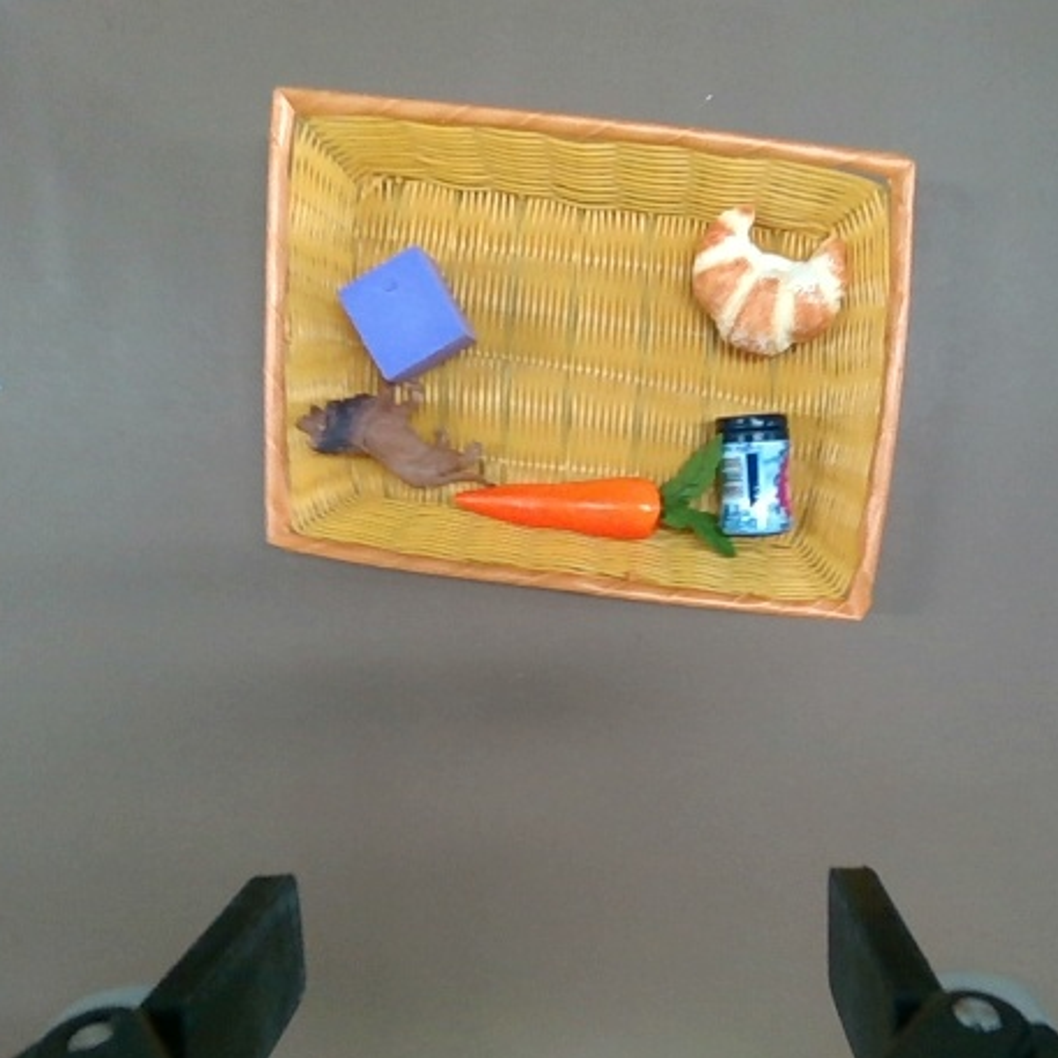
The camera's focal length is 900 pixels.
| the yellow tray width, estimated (inches) | 15.6 |
| distance from camera to the yellow tray (inches) | 23.9 |
